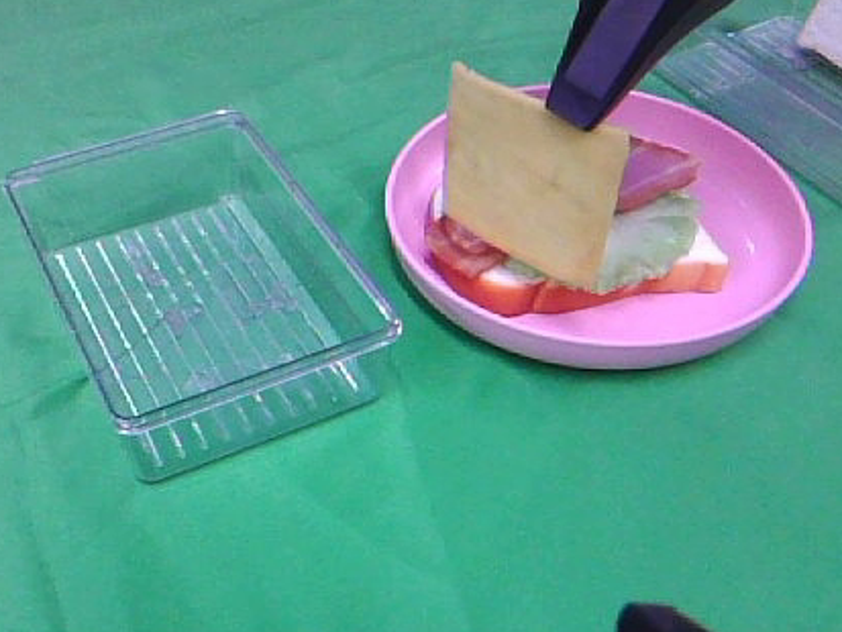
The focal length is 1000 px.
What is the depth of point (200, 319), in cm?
51.1
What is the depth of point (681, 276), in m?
0.501
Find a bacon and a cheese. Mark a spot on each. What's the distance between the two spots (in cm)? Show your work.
Bacon: pixel (657, 170), depth ≈ 52.0 cm
Cheese: pixel (531, 180), depth ≈ 45.8 cm
Gap across the image ≈ 8.1 cm
Depth gap = 52.0 - 45.8 = 6.2 cm
Total distance = √(gap across the image² + depth gap²) = √(8.1² + 6.2²) = 10.2 cm
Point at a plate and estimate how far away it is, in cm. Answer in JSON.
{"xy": [753, 206], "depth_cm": 53.6}
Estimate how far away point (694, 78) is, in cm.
62.4
